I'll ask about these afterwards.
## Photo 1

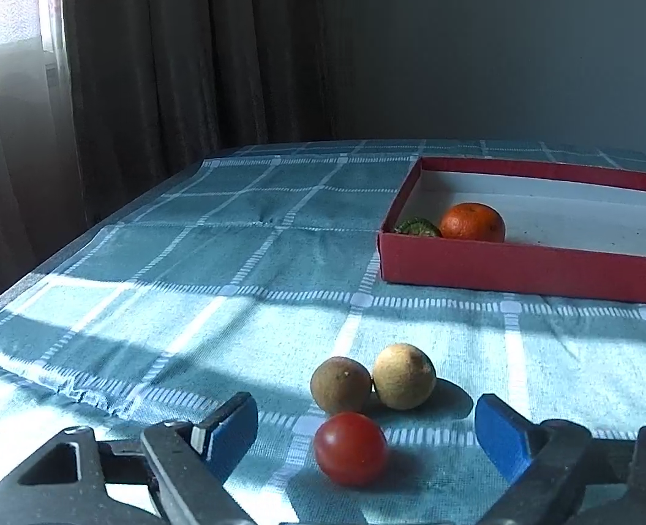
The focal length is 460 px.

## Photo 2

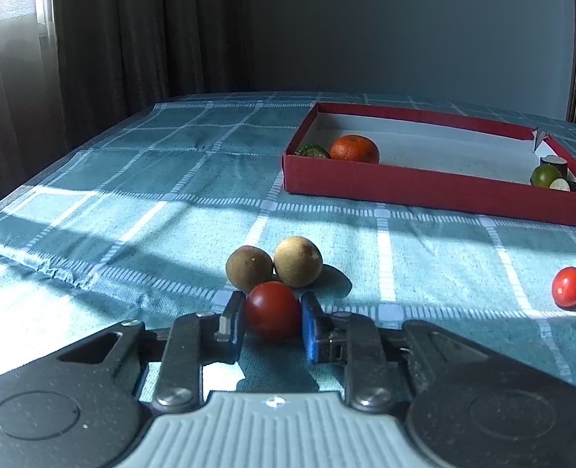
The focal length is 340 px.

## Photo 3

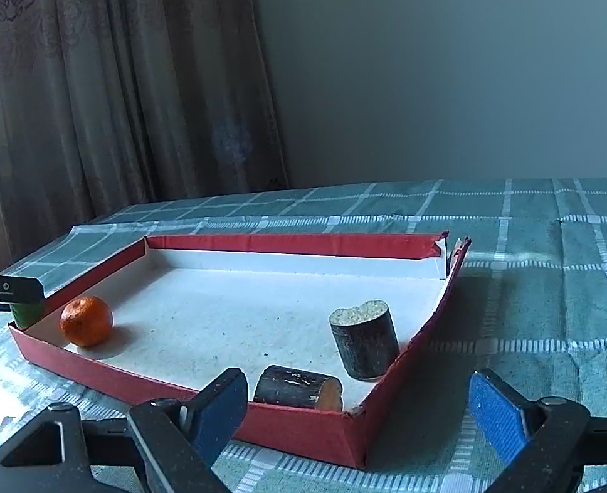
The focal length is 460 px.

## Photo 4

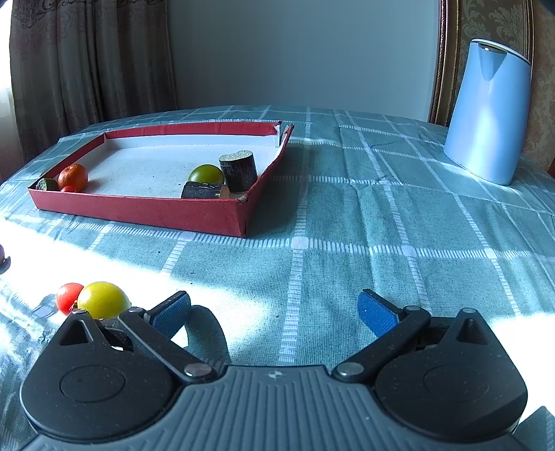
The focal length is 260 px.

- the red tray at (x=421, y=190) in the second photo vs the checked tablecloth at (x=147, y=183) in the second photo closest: red tray
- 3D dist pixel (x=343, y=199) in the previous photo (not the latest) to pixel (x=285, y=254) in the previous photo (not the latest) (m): 0.221
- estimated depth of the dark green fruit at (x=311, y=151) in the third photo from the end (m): 0.275
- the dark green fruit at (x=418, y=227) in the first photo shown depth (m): 0.281
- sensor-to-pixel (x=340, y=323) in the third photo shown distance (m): 0.248
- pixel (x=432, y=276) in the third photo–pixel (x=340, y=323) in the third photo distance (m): 0.118
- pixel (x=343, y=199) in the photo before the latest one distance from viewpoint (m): 0.597
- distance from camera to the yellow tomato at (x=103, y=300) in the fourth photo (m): 0.120
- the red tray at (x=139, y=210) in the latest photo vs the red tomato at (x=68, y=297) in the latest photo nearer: red tomato
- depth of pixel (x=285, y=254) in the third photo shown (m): 0.397
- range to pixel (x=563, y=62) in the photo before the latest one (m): 0.849
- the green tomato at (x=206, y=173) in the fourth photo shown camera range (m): 0.223
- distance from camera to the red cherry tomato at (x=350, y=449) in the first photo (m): 0.146
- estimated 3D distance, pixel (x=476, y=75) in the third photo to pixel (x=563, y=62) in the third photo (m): 0.213
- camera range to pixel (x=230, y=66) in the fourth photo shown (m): 1.013
